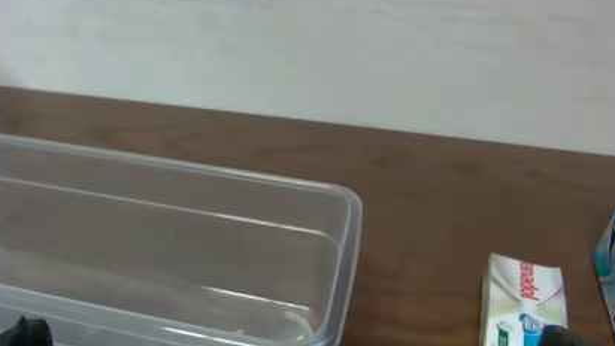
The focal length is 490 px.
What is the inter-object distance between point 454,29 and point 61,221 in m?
0.447

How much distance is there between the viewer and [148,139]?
0.552 meters

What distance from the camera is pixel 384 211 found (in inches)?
17.94

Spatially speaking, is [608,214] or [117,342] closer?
[117,342]

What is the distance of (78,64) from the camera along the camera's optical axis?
0.646m

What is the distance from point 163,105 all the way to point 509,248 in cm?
45.8

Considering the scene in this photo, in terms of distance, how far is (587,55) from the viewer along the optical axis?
0.545m

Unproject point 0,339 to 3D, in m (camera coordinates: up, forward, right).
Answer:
(-0.028, 0.080, -0.052)

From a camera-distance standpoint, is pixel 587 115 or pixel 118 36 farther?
pixel 118 36

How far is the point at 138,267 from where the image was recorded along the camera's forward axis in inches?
13.90

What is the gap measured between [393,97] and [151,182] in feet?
1.202

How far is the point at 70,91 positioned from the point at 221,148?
27.8cm

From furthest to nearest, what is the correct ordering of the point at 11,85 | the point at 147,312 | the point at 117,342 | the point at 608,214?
the point at 11,85 > the point at 608,214 > the point at 147,312 > the point at 117,342

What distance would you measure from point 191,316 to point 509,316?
0.673ft

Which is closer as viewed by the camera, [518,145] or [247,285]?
[247,285]

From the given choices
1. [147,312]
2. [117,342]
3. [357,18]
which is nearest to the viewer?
[117,342]

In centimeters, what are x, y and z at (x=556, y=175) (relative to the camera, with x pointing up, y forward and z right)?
(-0.3, 54.4, 27.5)

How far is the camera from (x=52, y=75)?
659 millimetres

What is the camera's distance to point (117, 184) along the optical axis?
12.68 inches

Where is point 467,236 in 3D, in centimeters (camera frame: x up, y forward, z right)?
(-5.6, 42.8, 14.0)

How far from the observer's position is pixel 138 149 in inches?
20.78

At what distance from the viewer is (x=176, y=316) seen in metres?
0.324

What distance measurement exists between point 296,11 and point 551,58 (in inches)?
11.56
